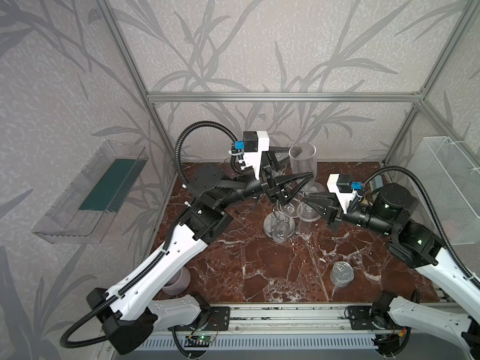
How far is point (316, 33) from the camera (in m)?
0.803
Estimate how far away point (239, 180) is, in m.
0.462
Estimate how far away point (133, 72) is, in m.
0.862
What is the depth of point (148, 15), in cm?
75.4
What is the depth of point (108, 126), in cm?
77.7
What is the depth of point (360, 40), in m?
0.828
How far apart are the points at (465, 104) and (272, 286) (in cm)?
95.2
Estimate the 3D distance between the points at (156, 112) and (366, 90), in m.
0.954
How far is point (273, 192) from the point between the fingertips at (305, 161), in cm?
9.9
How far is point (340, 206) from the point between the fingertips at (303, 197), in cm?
10.4
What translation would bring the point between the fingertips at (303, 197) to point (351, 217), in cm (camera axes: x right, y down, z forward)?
9.8, 4.1, -5.9
